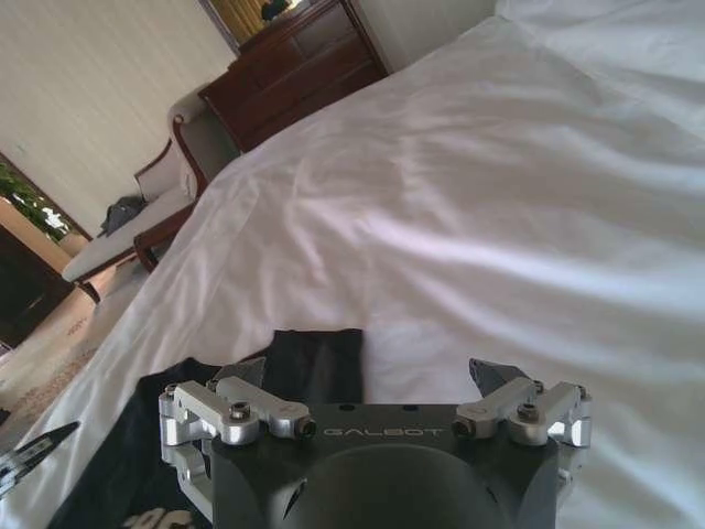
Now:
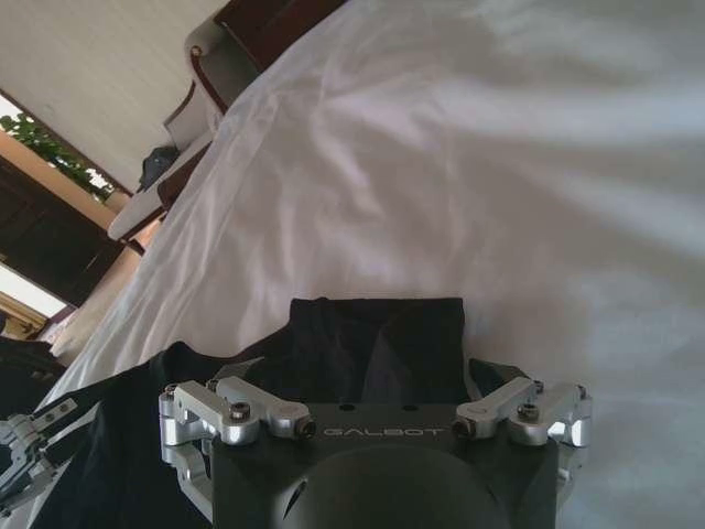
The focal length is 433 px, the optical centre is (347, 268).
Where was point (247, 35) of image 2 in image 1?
[225, 110]
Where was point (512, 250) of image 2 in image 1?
[391, 309]
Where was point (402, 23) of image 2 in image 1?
[354, 152]
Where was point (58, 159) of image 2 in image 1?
[16, 196]
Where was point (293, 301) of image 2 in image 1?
[275, 331]
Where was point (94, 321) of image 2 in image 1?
[33, 363]
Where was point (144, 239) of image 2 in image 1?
[98, 283]
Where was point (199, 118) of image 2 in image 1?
[172, 175]
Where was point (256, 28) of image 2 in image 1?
[234, 104]
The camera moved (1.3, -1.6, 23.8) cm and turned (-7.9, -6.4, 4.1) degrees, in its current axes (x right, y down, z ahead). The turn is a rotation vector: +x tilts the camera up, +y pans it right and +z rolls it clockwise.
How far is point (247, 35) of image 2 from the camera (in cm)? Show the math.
Match in image 1: (225, 110)
Lens distortion: small
Corrected for the turn = (225, 110) rotated by (7.9, 6.4, -4.1) degrees = (257, 52)
Parallax in y = 52 - 35 = 17 px
Pixels from centre = 52 - 268 = -216 px
Depth = (focal length × move down - pixels from centre × move ahead) / parallax = (433 × (-1.6) - (-216) × 23.8) / 17 = (-692.8 - (-5140.8)) / 17 = 4448 / 17 = 261.6 cm
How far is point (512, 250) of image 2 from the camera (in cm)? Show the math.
Match in image 1: (391, 309)
Lens distortion: small
Corrected for the turn = (391, 309) rotated by (7.9, 6.4, -4.1) degrees = (441, 244)
Parallax in x = 441 - 512 = -71 px
Pixels from centre = 441 - 347 = 94 px
Depth = (focal length × move right - pixels from centre × move ahead) / parallax = (433 × 1.3 - 94 × 23.8) / (-71) = (562.9 - 2237.2) / (-71) = -1674.3 / (-71) = 23.6 cm
